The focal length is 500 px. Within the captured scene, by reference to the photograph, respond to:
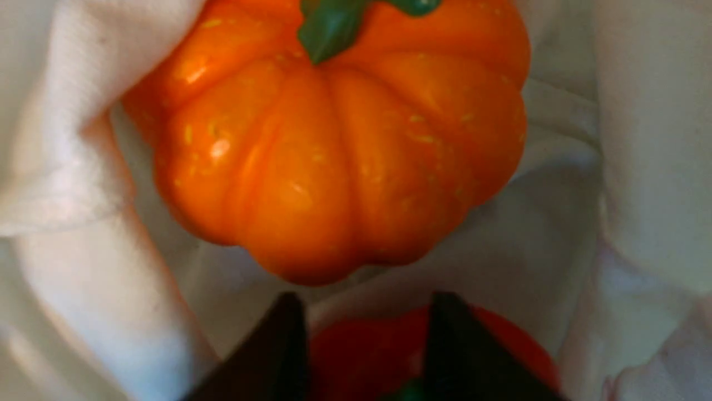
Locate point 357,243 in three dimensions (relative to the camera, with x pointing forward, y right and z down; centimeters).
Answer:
(9.2, 0.0, 0.7)

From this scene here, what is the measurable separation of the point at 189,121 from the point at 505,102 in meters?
0.058

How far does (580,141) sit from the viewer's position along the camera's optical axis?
0.150 metres

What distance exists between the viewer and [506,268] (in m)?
0.154

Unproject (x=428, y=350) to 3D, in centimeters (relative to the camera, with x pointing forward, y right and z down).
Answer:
(11.4, 1.6, 3.2)

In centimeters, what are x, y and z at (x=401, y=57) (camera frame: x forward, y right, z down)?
(9.1, 0.8, -2.7)

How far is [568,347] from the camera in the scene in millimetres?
155

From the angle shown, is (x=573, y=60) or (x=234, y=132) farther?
(x=573, y=60)

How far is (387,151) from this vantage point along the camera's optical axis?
0.281 ft

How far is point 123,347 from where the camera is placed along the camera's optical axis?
0.088 metres

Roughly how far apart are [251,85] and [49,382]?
71 millimetres

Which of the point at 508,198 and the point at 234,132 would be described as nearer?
the point at 234,132

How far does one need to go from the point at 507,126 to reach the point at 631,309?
79mm

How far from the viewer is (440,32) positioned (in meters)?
0.094

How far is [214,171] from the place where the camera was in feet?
0.283

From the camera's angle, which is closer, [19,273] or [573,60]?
[19,273]

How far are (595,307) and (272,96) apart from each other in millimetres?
115

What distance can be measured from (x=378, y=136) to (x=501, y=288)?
0.088 m

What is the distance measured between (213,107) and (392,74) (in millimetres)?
32

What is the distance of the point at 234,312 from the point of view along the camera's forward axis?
0.133 m

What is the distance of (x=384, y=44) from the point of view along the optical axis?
9.4 cm
